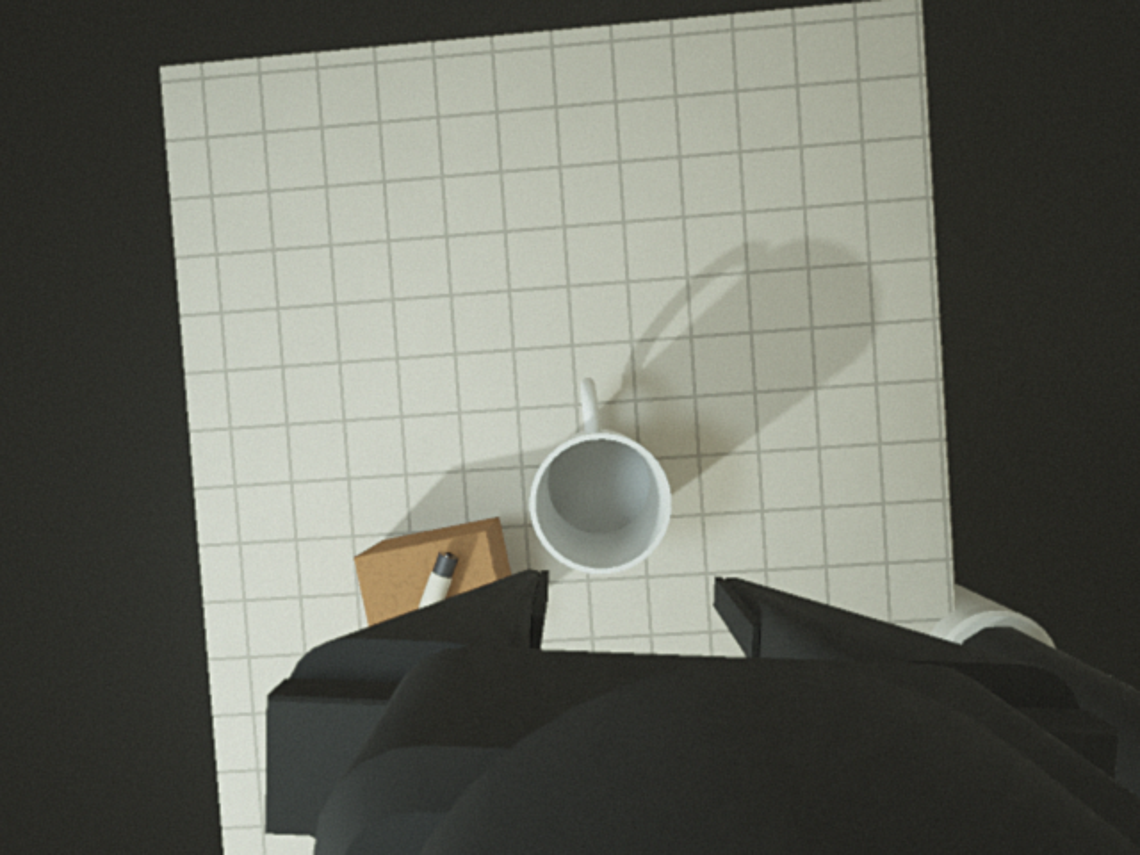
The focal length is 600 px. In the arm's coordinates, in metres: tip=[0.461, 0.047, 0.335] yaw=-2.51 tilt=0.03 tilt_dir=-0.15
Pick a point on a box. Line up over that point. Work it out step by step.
Box: at (414, 560)
Spot straight below the gripper: (605, 473)
Error right in the image: about -0.131 m
Error up in the image: about -0.058 m
Image right, in the arm's axes = (cos(yaw), sin(yaw)) = (cos(-2.51), sin(-2.51)) = (-0.807, -0.590)
Image up, in the arm's axes = (-sin(yaw), cos(yaw)) = (0.590, -0.807)
Move = error right * image right + error up * image up = -0.131 * (-0.807, -0.590) + (-0.058) * (0.590, -0.807) = (0.071, 0.124) m
Target = tip + move = (0.461, 0.047) + (0.071, 0.124) = (0.532, 0.171) m
Distance to move = sqrt(0.071^2 + 0.124^2) = 0.143 m
Lined up to begin with (within 0.02 m)? 0.143 >= 0.02, so no
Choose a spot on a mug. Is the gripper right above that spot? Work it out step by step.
Mug: at (599, 497)
Spot straight below the gripper: (605, 473)
Error right in the image: about -0.004 m
Error up in the image: about -0.018 m
Image right, in the arm's axes = (cos(yaw), sin(yaw)) = (cos(-2.51), sin(-2.51)) = (-0.807, -0.590)
Image up, in the arm's axes = (-sin(yaw), cos(yaw)) = (0.590, -0.807)
Move = error right * image right + error up * image up = -0.004 * (-0.807, -0.590) + (-0.018) * (0.590, -0.807) = (-0.007, 0.017) m
Target = tip + move = (0.461, 0.047) + (-0.007, 0.017) = (0.454, 0.064) m
Distance to move = sqrt((-0.007)^2 + 0.017^2) = 0.018 m
Lined up (within 0.02 m)? 0.018 < 0.02, so yes
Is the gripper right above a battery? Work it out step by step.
Battery: at (440, 578)
Spot straight below the gripper: (605, 473)
Error right in the image: about -0.109 m
Error up in the image: about -0.065 m
Image right, in the arm's axes = (cos(yaw), sin(yaw)) = (cos(-2.51), sin(-2.51)) = (-0.807, -0.590)
Image up, in the arm's axes = (-sin(yaw), cos(yaw)) = (0.590, -0.807)
Move = error right * image right + error up * image up = -0.109 * (-0.807, -0.590) + (-0.065) * (0.590, -0.807) = (0.050, 0.117) m
Target = tip + move = (0.461, 0.047) + (0.050, 0.117) = (0.511, 0.164) m
Distance to move = sqrt(0.050^2 + 0.117^2) = 0.127 m
Lined up (within 0.02 m)? 0.127 >= 0.02, so no
